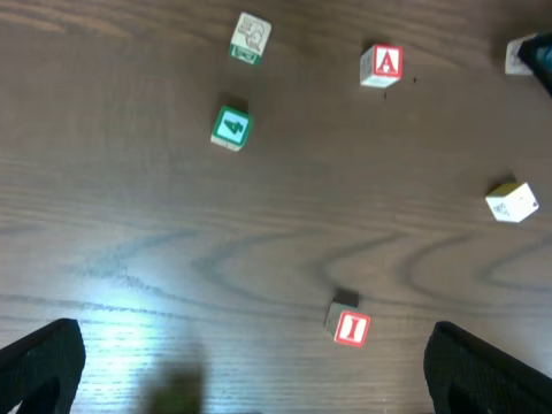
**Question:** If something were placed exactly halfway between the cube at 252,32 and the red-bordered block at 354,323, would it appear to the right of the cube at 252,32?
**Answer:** yes

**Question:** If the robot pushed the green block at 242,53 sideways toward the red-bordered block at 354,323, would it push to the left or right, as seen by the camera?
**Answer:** right

